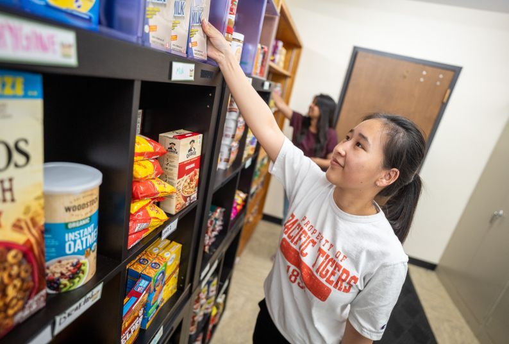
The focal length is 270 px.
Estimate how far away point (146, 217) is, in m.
0.77
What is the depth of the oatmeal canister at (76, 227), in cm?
54.4
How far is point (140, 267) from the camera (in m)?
0.94
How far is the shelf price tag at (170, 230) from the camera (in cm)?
89.1
